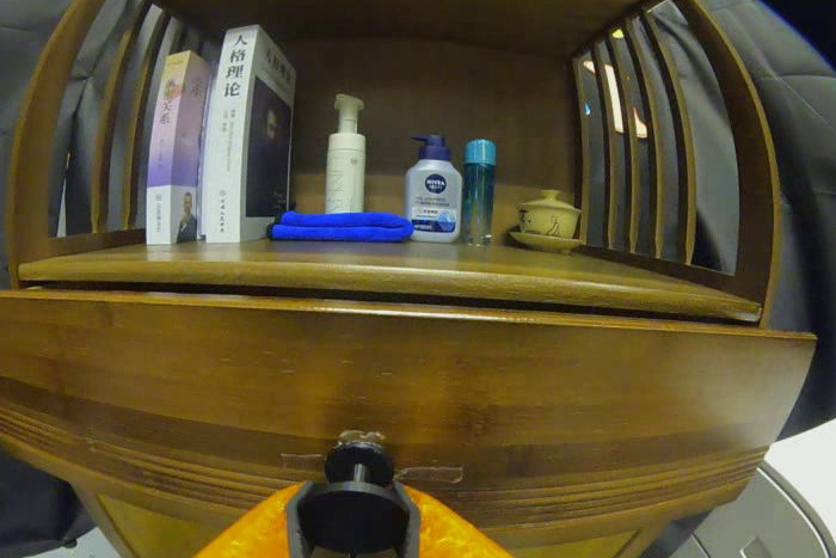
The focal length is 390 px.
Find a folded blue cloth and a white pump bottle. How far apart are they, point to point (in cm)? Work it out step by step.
Folded blue cloth: pixel (342, 228), depth ≈ 35.6 cm
White pump bottle: pixel (345, 158), depth ≈ 38.9 cm
Offset in the image plane ≈ 10.7 cm
Depth offset = 38.9 − 35.6 = 3.3 cm
Straight-line distance = √(offset in the image plane² + depth offset²) = √(10.7² + 3.3²) = 11.2 cm
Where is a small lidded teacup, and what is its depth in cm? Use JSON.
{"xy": [547, 219], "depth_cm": 40.5}
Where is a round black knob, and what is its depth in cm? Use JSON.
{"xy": [355, 509], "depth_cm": 12.1}
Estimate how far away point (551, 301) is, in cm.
17.0
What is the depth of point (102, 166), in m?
0.274
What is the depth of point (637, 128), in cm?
29.7
